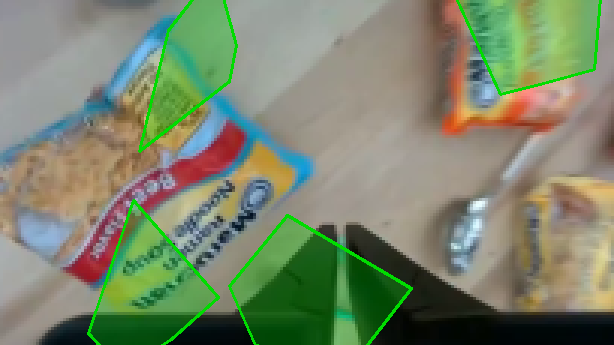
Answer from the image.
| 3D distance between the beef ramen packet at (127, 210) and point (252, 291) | 10.4 cm |
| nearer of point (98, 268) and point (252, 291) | point (98, 268) |
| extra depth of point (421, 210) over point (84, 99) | 8.5 cm |
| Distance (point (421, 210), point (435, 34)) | 12.9 cm |
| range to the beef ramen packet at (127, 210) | 16.6 cm |
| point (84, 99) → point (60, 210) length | 6.5 cm |
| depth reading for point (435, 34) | 25.3 cm |
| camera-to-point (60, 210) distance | 15.4 cm |
